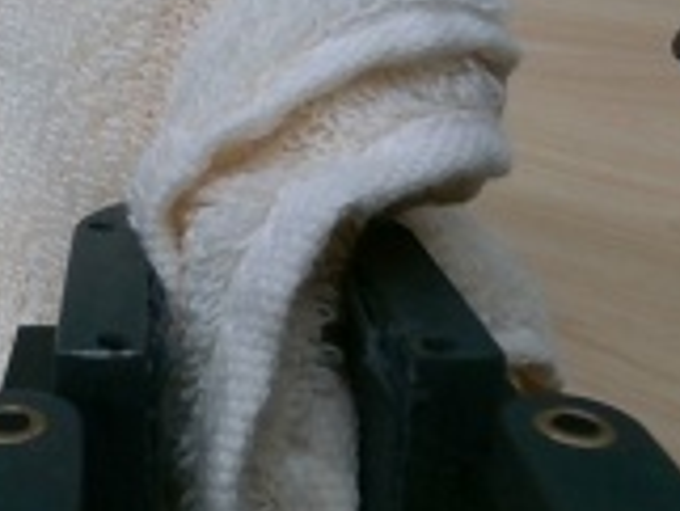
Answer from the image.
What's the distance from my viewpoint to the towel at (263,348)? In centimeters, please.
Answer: ~7 cm.
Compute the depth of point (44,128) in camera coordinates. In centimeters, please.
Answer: ~10 cm.
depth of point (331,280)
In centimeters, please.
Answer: ~9 cm.
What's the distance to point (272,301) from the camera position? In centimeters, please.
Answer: ~7 cm.
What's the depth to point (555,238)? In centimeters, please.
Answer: ~34 cm.
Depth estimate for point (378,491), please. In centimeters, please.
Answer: ~8 cm.
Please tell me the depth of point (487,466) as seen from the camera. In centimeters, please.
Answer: ~8 cm.
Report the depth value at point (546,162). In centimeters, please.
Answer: ~36 cm.
